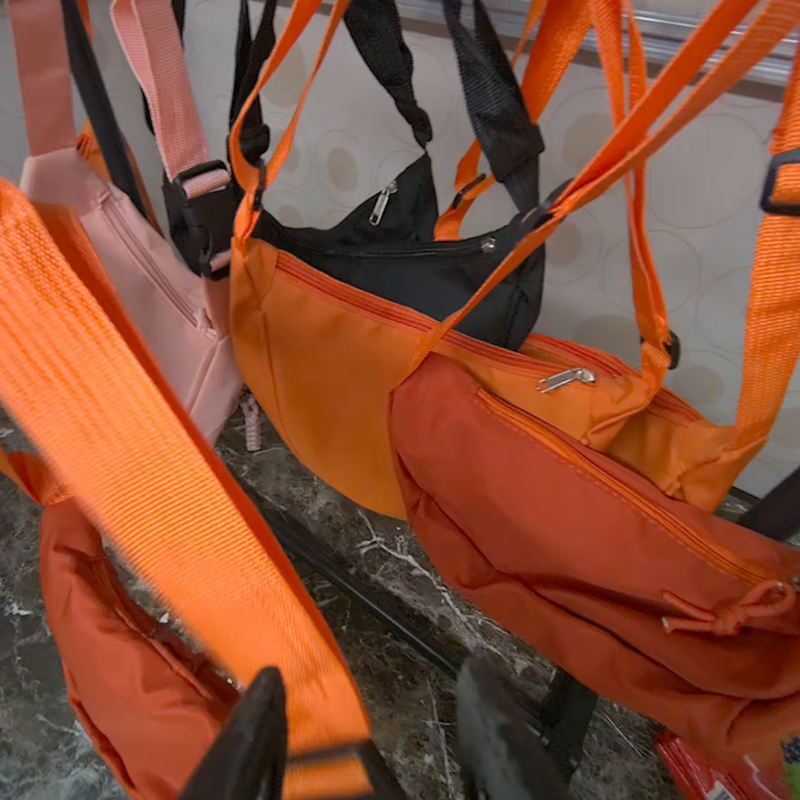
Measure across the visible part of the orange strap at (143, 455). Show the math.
Physical size ≈ 4.2 cm
Edges: (81, 503), (189, 422)
Size in pixels = √((189 - 81)² + (503 - 422)²) = 135 px
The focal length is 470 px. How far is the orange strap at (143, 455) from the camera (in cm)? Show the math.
Distance from the camera = focal length × physical size / size in pixels = 470 × 4.2 / 135 = 14.6 cm
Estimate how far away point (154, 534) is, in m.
0.152
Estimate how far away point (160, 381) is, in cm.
14.8
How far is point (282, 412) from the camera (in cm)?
36.2
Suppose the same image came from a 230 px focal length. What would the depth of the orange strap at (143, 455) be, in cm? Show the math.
Distance from the camera = focal length × physical size / size in pixels = 230 × 4.2 / 135 = 7.2 cm
